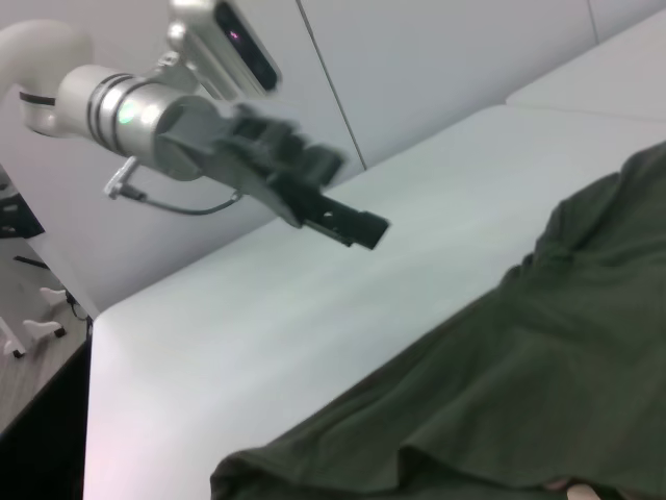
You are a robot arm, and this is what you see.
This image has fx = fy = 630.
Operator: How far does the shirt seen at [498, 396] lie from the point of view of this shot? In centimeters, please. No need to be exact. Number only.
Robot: 35
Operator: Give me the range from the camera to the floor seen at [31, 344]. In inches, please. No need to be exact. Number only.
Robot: 122
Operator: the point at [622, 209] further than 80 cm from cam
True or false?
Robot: false
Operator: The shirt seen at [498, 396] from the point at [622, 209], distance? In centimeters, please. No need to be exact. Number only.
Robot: 21
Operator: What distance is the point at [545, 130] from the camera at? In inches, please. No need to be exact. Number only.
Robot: 28
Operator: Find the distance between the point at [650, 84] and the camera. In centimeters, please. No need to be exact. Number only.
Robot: 69
